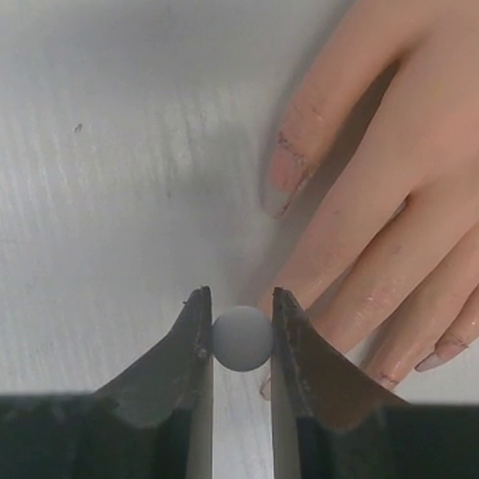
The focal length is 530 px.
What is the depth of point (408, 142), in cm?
13.7
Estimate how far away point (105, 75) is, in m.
0.167
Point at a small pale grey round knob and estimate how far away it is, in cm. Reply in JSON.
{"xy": [241, 328], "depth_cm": 12.8}
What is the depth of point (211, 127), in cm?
17.0
